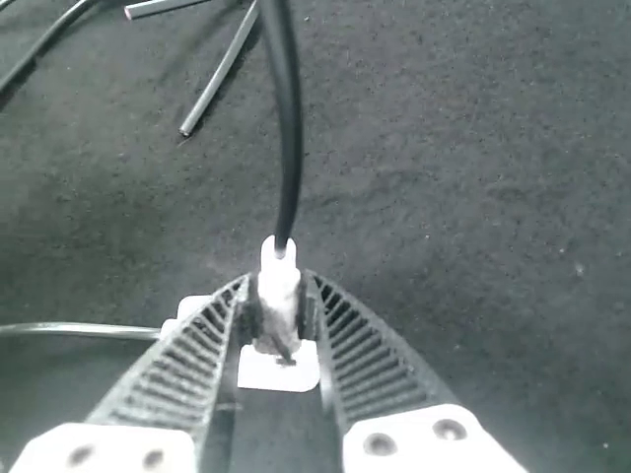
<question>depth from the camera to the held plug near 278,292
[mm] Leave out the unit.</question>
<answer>126</answer>
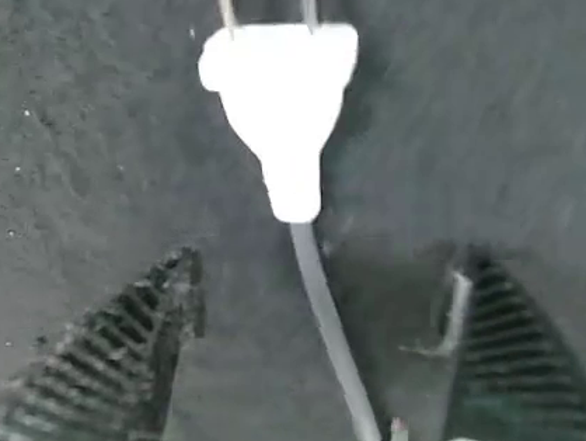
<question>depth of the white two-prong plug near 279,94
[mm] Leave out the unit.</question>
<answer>107</answer>
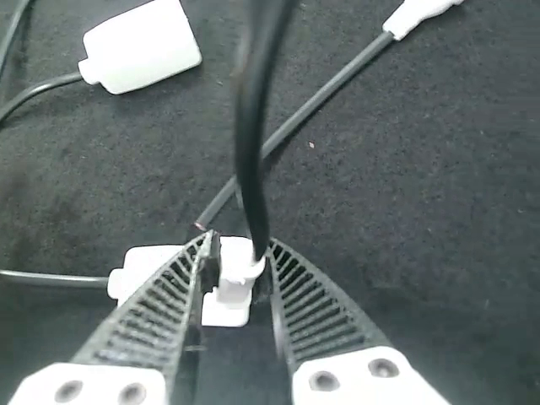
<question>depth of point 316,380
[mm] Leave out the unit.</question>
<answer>76</answer>
